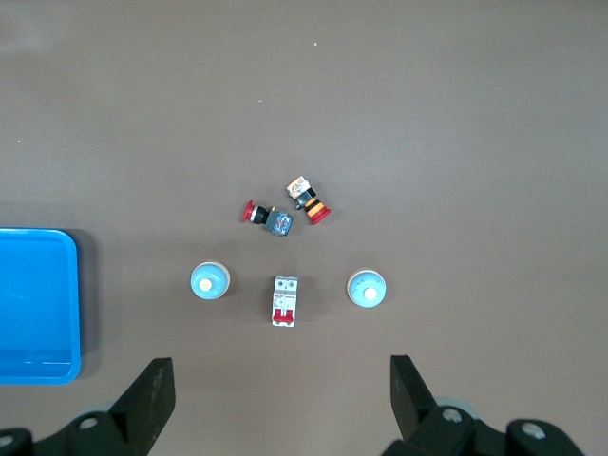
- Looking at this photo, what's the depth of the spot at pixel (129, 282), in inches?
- Somewhere near 24.7 in.
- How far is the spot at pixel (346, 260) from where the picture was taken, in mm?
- Around 627 mm.
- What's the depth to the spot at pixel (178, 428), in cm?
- Somewhere near 65.5 cm.
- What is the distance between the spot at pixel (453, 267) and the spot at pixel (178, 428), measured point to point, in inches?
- Around 22.3 in, point to point.
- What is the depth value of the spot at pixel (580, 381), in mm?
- 648 mm or so.
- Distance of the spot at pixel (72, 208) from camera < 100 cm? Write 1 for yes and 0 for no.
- 1
